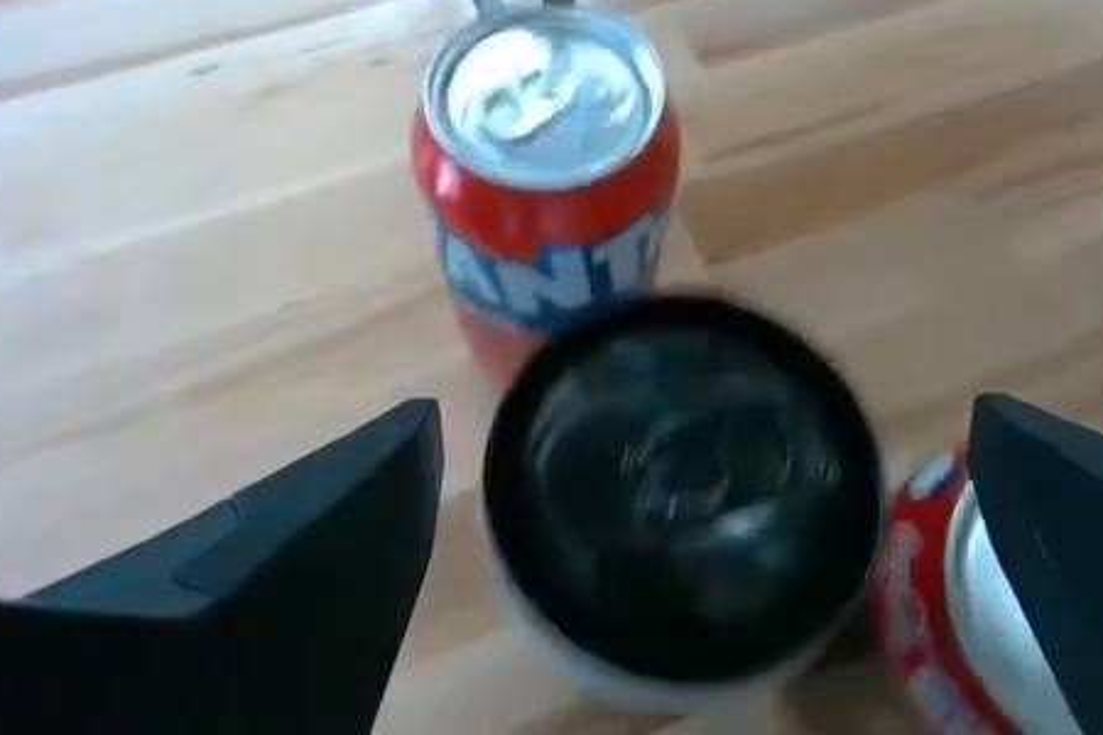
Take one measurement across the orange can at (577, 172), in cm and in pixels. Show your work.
Real span ≈ 6.0 cm
Opposite edges: (430, 213), (679, 145)
Span in pixels = √((679 - 430)² + (213 - 145)²) = 258 px
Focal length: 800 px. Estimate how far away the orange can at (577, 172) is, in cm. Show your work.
Distance = focal length · real span / span in pixels = 800 · 6.0 / 258 = 18.6 cm
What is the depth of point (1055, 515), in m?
0.086
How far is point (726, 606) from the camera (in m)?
0.101
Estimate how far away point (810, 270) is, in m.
0.305
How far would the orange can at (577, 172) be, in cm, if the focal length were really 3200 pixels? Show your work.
Distance = focal length · real span / span in pixels = 3200 · 6.0 / 258 = 74.4 cm
